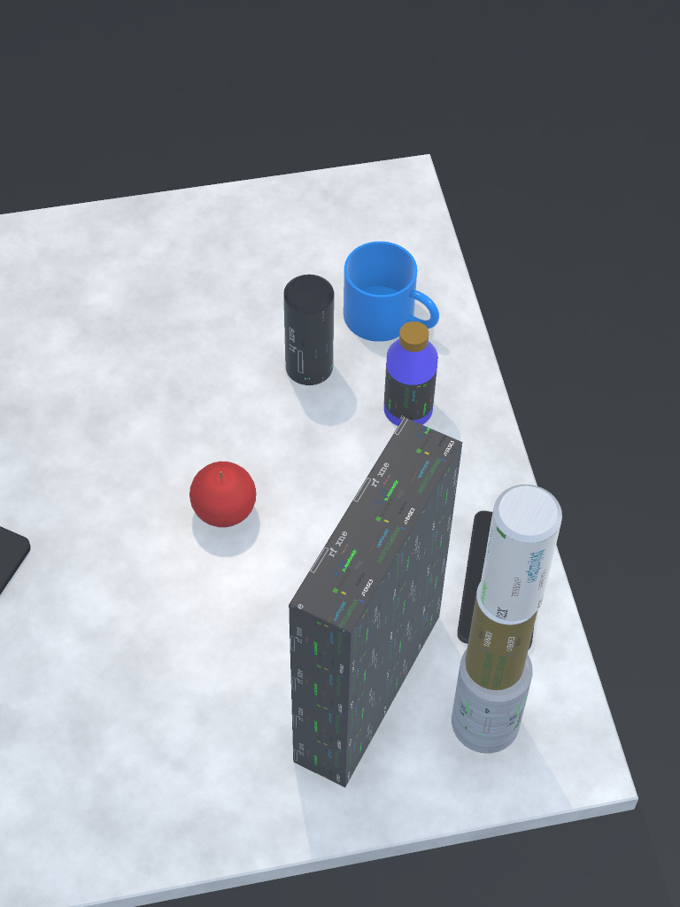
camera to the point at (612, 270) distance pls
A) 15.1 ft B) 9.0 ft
B
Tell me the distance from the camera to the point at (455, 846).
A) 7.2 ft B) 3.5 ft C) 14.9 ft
A
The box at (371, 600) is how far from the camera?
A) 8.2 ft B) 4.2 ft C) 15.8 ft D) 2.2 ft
B
